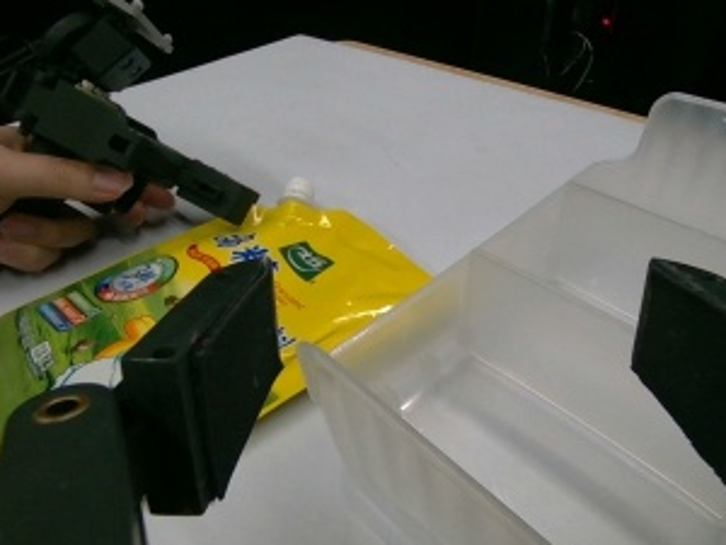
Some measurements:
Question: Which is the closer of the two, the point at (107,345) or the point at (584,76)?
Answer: The point at (107,345).

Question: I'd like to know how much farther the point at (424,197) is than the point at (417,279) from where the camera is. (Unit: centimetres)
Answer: Approximately 7.3 cm.

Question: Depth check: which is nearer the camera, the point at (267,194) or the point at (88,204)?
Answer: The point at (88,204).

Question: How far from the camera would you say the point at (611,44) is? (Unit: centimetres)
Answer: Approximately 175.4 cm.

